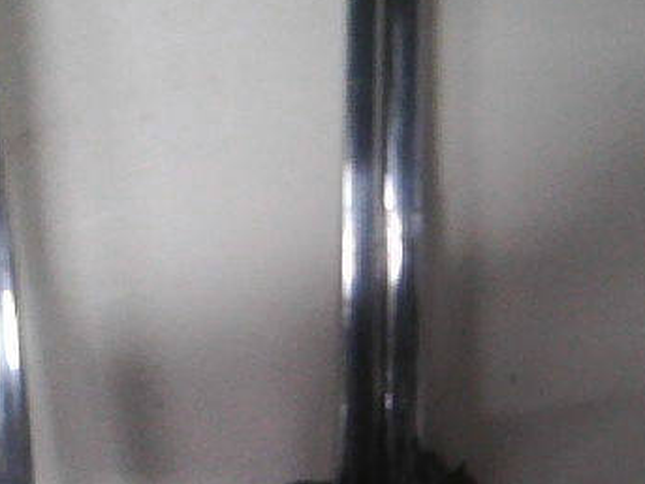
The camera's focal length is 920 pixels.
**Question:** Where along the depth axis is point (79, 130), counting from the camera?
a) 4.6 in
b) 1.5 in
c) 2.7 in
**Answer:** a

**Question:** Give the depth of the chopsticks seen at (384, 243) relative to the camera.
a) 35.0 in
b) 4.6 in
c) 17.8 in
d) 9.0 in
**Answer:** b

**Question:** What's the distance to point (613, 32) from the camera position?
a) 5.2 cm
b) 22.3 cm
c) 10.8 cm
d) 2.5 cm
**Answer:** c

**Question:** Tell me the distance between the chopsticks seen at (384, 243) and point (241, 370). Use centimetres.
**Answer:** 2.6 cm

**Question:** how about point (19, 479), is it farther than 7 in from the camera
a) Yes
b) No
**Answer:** b

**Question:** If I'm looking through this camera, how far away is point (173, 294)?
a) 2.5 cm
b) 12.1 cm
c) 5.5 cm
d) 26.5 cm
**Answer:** b

